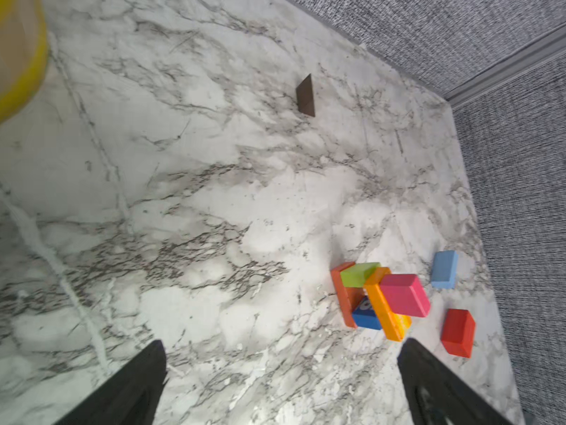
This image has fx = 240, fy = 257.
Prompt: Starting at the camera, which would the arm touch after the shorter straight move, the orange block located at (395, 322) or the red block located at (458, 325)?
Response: the orange block

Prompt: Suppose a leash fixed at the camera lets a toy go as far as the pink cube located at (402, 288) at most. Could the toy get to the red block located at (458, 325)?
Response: no

